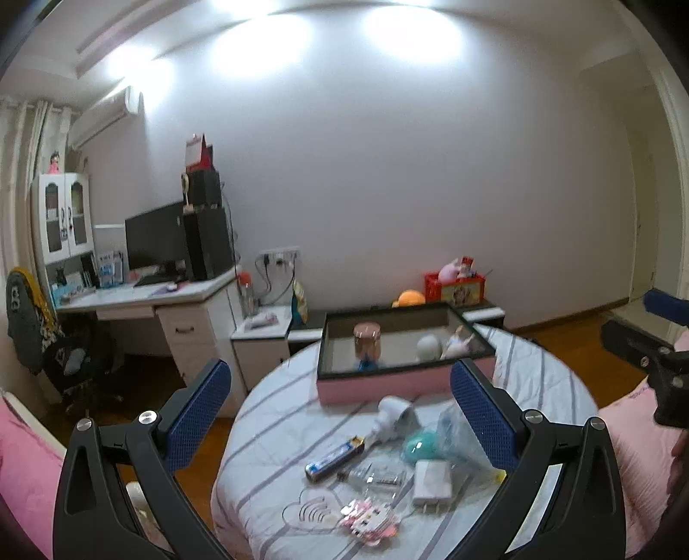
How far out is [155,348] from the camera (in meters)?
1.778

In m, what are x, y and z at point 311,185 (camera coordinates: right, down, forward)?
(-0.152, -0.562, 1.441)

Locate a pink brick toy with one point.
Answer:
(370, 517)

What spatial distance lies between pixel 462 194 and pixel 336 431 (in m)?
1.560

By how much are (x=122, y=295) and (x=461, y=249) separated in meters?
2.109

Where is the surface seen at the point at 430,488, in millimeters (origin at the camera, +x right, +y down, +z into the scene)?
(89, 199, 190)

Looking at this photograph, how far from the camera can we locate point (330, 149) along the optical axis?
1.387 m

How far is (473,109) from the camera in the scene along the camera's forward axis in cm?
129.2

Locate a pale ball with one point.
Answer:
(428, 346)

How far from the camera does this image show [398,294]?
1.604 m

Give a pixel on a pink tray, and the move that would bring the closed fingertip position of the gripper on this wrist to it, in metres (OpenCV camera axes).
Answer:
(405, 379), offset (0.096, 0.103, 0.227)

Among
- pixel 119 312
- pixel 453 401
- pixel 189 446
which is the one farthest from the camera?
pixel 119 312

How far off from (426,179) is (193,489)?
78.96 inches

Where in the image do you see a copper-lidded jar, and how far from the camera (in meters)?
(367, 344), 0.430 meters

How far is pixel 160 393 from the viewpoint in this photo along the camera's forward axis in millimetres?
1390

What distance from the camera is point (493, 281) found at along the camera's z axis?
62.45 inches

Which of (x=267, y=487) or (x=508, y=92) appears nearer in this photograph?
(x=267, y=487)

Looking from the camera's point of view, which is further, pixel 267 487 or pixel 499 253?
pixel 499 253

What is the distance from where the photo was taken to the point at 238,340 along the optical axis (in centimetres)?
126.0

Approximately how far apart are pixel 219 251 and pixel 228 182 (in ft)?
1.481

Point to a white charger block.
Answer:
(432, 478)

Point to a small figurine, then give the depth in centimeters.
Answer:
[457, 349], 40.4 centimeters

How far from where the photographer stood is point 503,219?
1.481m
